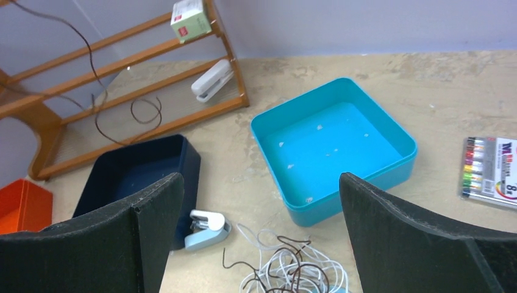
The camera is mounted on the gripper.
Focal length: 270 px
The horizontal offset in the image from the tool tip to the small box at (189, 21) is 114 millimetres to the left.
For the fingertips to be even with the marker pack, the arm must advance 110 millimetres.
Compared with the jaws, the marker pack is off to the right.
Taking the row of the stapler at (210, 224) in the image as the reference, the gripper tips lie above it.
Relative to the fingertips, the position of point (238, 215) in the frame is lower.
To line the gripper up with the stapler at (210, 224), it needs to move 73 millimetres to the left.
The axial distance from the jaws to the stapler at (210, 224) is 71 millimetres.
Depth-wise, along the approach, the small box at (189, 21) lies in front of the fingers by 333 millimetres.
